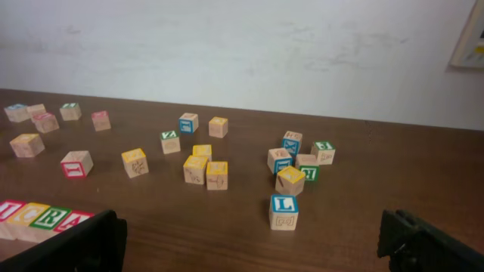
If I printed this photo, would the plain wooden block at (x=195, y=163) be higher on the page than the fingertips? Yes.
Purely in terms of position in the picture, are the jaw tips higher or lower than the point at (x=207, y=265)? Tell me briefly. The jaw tips are higher in the picture.
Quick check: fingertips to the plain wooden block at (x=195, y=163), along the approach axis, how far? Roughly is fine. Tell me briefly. Still 10 inches.
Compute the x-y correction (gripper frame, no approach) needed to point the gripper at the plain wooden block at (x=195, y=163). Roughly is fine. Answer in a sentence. In the gripper's own frame, pointing the fingers straight at the plain wooden block at (x=195, y=163) calls for a shift of 3 inches to the left and 5 inches down.
